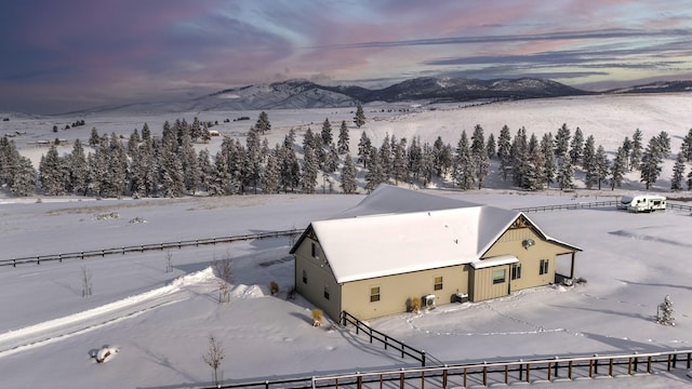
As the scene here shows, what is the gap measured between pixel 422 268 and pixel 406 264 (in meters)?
0.96

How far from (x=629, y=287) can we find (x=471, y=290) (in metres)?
11.1

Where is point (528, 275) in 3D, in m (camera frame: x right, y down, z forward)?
(11.52, 5.09, 30.67)

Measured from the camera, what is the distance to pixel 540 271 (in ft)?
102

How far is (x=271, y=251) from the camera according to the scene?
39.1 m

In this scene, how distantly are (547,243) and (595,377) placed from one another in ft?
44.6

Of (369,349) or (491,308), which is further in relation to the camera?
(491,308)

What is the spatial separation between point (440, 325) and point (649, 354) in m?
9.33

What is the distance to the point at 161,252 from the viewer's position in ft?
139

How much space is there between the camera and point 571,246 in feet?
105

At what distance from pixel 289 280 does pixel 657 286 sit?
23779 mm

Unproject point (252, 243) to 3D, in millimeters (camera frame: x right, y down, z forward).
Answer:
(-8608, 4528, 44656)

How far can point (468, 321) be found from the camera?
84.1 ft

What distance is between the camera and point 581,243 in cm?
4253

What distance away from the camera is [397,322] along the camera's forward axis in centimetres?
2553

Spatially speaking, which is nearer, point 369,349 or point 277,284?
point 369,349

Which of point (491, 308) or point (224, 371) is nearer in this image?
point (224, 371)

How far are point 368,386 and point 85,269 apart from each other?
27703 mm

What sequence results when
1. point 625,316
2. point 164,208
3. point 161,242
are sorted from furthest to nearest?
1. point 164,208
2. point 161,242
3. point 625,316

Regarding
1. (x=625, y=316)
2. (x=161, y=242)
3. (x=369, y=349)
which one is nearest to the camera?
(x=369, y=349)

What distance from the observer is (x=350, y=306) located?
83.0 feet

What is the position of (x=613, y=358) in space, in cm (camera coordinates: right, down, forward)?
(1023, 626, 1855)

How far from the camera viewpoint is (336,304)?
997 inches
